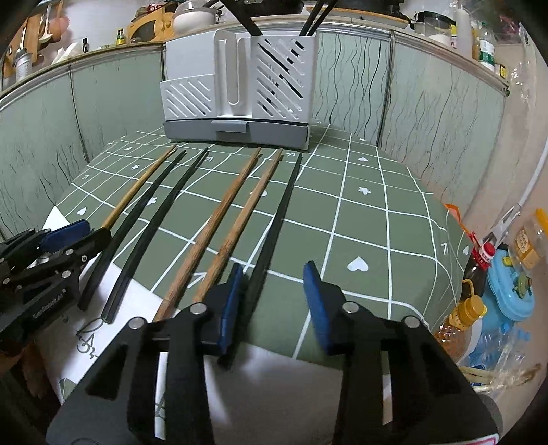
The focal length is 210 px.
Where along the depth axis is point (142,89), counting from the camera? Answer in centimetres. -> roughly 63.9cm
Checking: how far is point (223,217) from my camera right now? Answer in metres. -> roughly 0.171m
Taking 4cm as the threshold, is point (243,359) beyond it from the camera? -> yes
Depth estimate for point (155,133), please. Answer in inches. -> roughly 14.5in
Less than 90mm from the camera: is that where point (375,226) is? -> no
